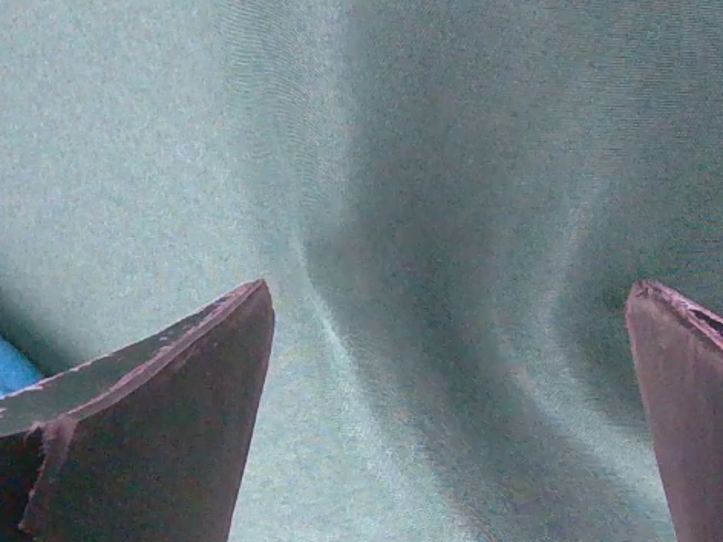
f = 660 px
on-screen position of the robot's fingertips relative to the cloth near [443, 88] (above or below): below
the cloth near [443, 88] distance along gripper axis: 3.5 cm
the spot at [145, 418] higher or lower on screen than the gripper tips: lower
